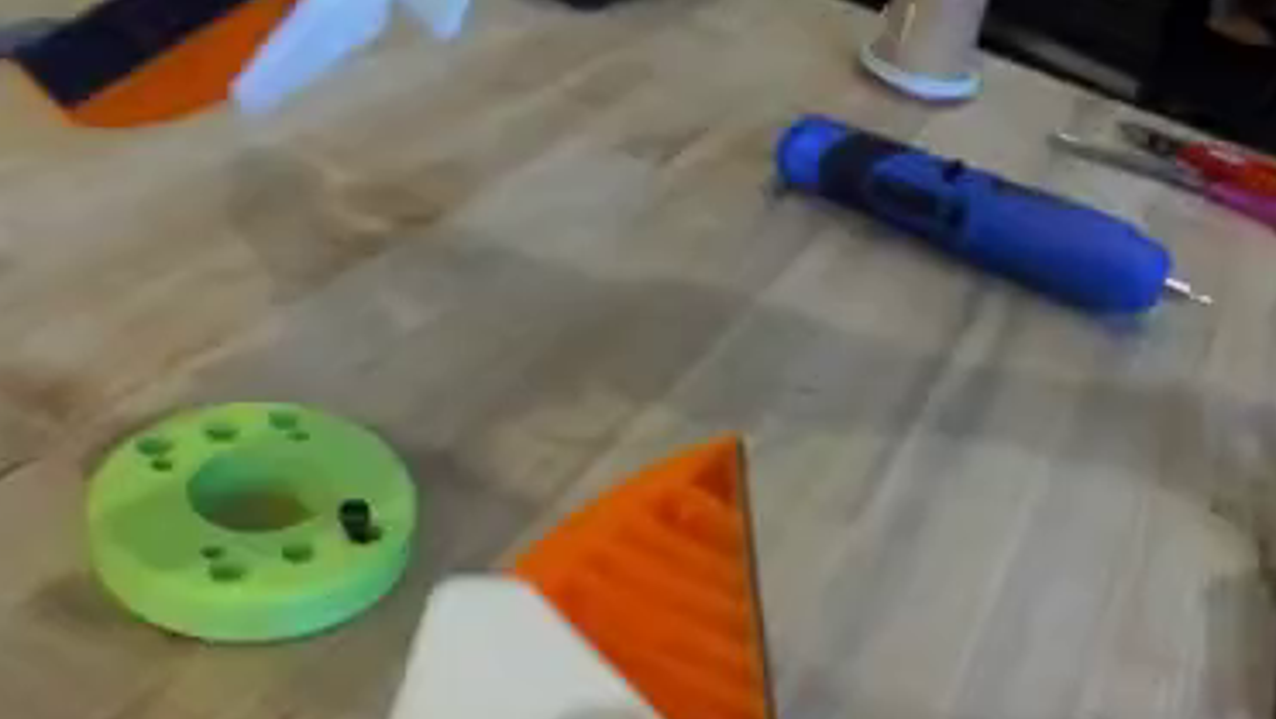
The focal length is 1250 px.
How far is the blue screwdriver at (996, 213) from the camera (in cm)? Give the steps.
Real span ~ 4.3 cm
Opposite edges: (976, 266), (1009, 183)
Span in the image = sqrt((1009 - 976)**2 + (266 - 183)**2) = 89 px
Depth = focal length * real span / span in the image = 1250 * 4.3 / 89 = 60.4 cm
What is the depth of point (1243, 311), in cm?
66.7
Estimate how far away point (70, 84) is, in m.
0.283
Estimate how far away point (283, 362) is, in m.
0.443
